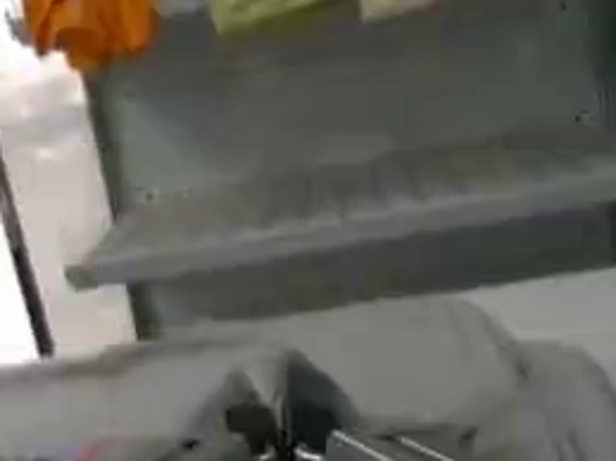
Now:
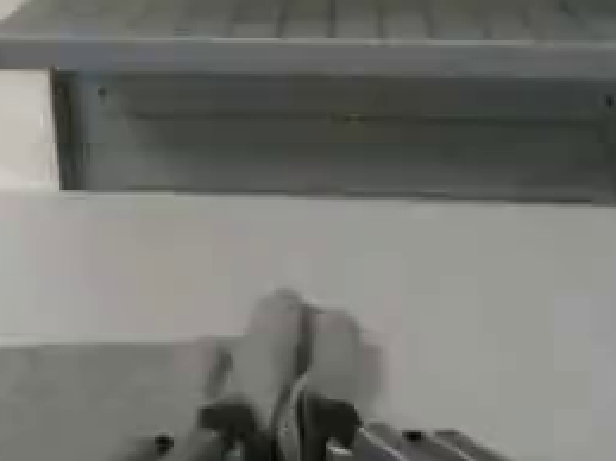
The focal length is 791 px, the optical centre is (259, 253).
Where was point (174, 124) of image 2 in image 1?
[233, 312]
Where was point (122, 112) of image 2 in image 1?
[184, 307]
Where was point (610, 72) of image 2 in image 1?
[563, 203]
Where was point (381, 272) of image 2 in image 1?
[378, 335]
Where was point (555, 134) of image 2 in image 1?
[551, 262]
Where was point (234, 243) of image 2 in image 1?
[292, 338]
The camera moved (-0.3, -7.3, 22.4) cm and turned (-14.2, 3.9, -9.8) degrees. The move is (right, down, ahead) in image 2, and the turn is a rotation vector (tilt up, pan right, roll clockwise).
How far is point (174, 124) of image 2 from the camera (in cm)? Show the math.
Match in image 1: (233, 312)
Lens distortion: small
Without the rotation = (233, 312) rotated by (14.2, -3.9, 9.8) degrees = (185, 105)
Disparity in y = 105 - 124 = -19 px
Pixels from centre = 105 - 253 = -148 px
Depth = (focal length × move down - pixels from centre × move ahead) / disparity = (791 × (-7.3) - (-148) × 22.4) / (-19) = (-5774.3 - (-3315.2)) / (-19) = -2459.1 / (-19) = 129.4 cm
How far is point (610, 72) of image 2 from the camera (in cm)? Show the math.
Match in image 1: (563, 203)
Lens distortion: small
Without the rotation = (563, 203) rotated by (14.2, -3.9, 9.8) degrees = (534, 54)
Disparity in x = 534 - 610 = -76 px
Pixels from centre = 534 - 259 = 275 px
Depth = (focal length × move right - pixels from centre × move ahead) / disparity = (791 × (-0.3) - 275 × 22.4) / (-76) = (-237.3 - 6160) / (-76) = -6397.3 / (-76) = 84.2 cm
